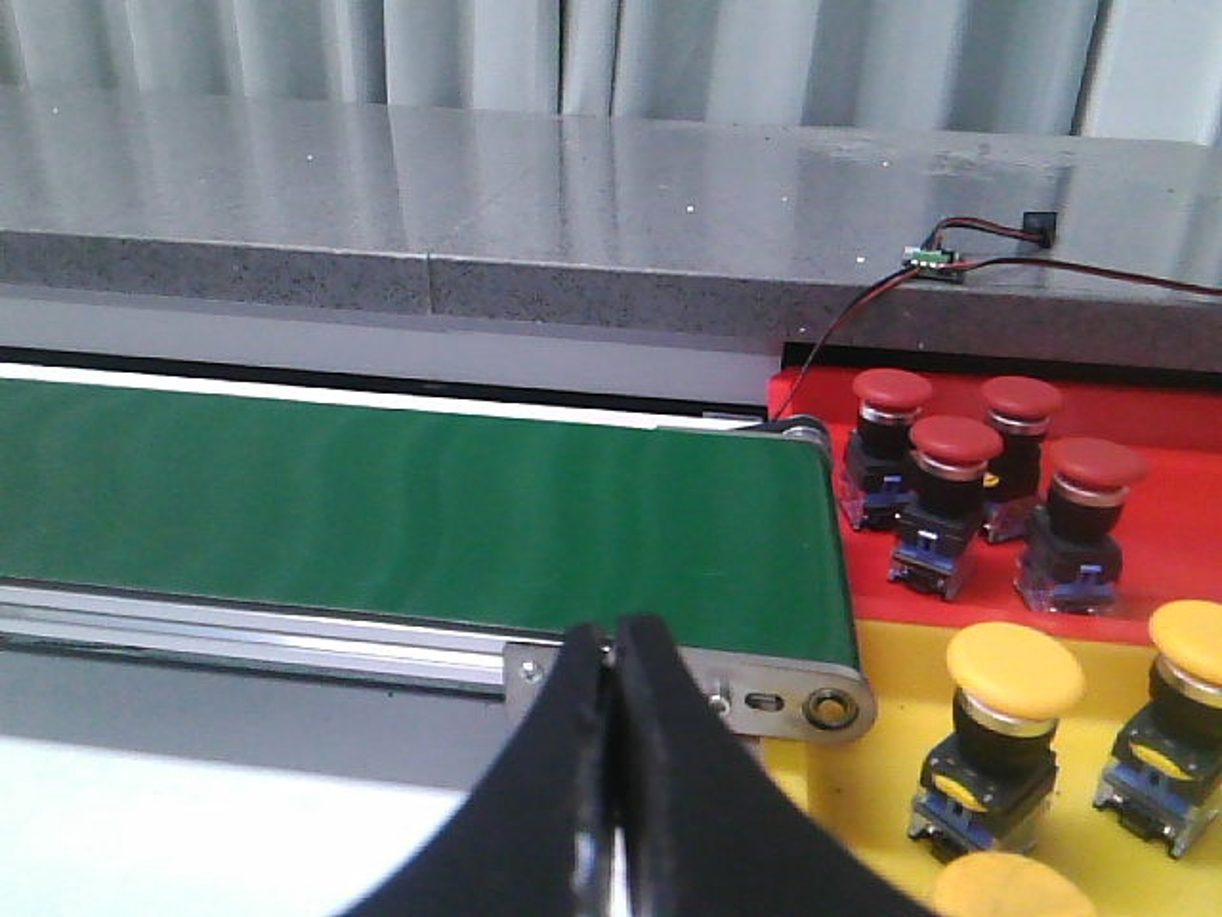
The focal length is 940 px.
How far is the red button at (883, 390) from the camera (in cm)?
43.4
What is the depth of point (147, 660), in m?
0.388
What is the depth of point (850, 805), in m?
0.324
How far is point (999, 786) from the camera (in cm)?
28.2
